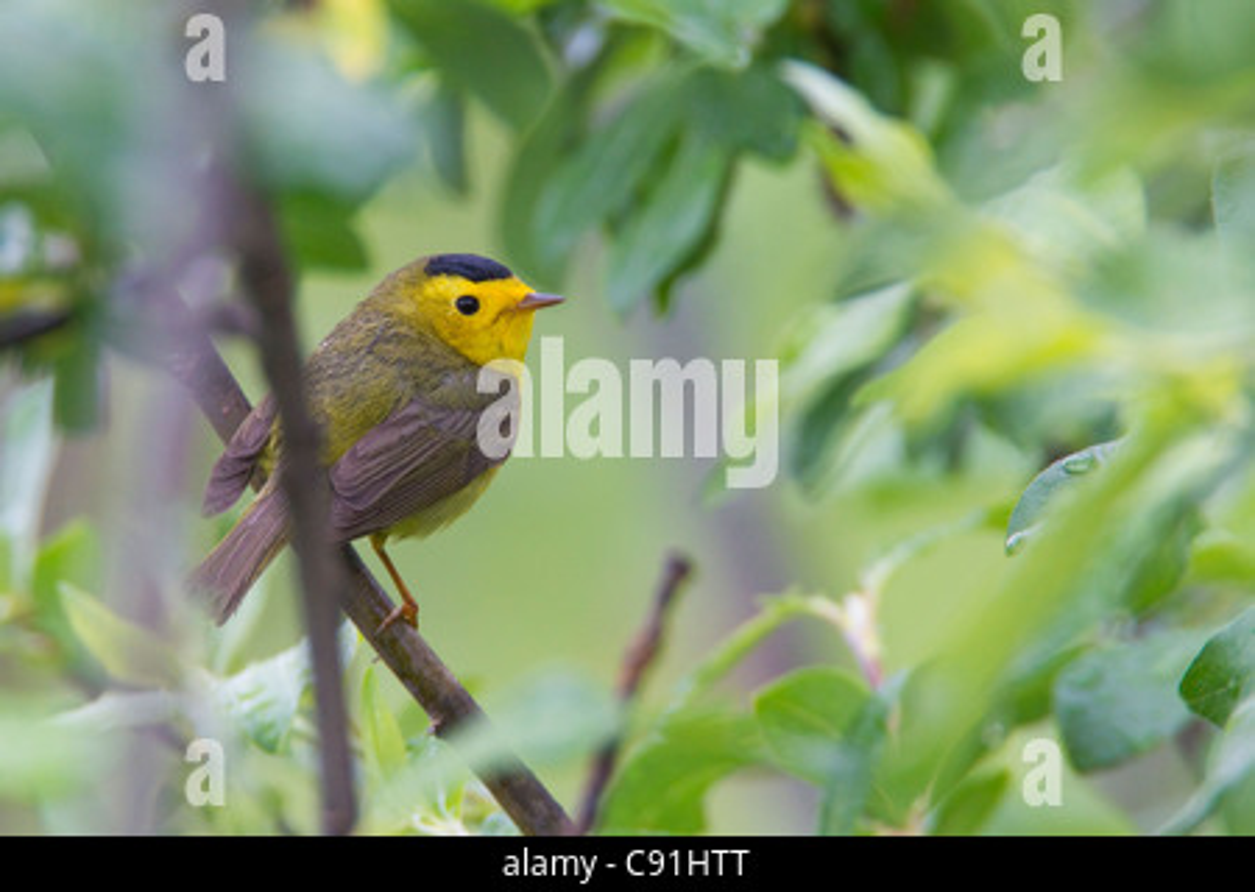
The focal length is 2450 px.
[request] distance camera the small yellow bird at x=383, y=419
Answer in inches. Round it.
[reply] 24
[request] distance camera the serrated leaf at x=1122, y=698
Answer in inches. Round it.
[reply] 19
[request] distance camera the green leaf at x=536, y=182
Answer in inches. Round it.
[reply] 24
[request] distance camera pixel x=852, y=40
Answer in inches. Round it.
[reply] 25
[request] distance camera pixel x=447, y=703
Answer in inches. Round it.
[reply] 18
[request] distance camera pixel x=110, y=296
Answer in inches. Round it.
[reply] 18
